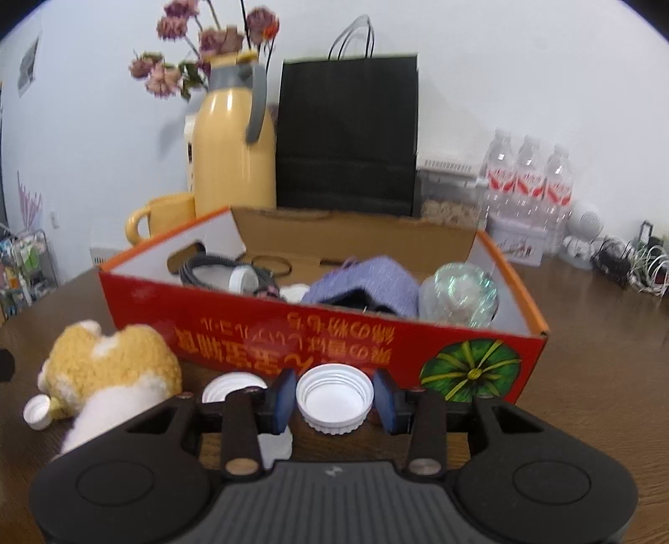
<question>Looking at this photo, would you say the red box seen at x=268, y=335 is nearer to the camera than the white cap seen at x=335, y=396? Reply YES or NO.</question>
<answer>NO</answer>
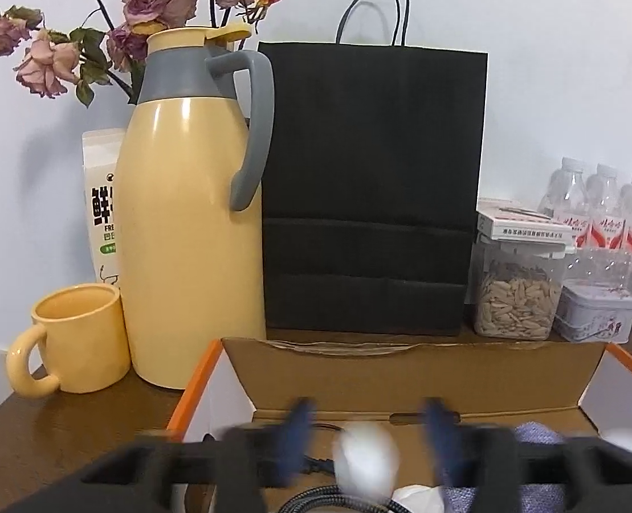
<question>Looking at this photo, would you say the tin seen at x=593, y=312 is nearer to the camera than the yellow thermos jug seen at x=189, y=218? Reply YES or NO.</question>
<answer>NO</answer>
